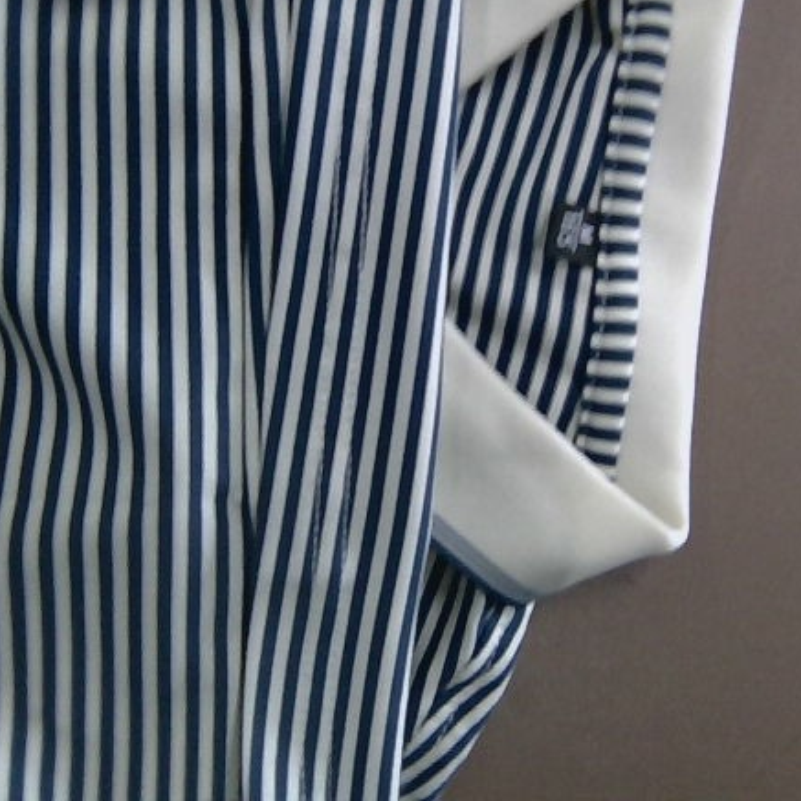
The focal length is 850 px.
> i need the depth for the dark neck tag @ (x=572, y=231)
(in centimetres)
approx. 20.9 centimetres
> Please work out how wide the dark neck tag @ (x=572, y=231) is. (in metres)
approx. 0.012 metres
